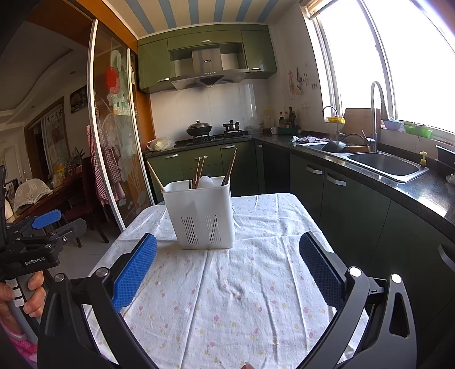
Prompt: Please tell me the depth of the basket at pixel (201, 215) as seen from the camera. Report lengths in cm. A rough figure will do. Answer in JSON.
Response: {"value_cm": 36}

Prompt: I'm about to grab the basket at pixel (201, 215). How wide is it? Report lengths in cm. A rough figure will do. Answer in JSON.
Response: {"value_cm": 14}

